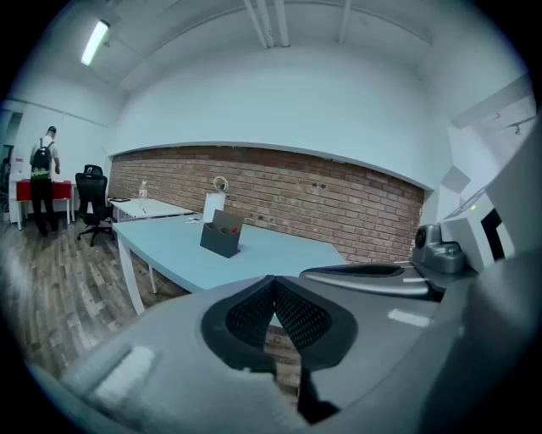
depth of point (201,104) about 951 millimeters
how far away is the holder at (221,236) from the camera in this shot about 467 millimeters
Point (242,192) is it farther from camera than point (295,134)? yes
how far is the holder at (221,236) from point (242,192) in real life about 651 millimeters
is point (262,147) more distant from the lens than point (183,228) yes
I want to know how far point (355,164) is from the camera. about 821 millimeters
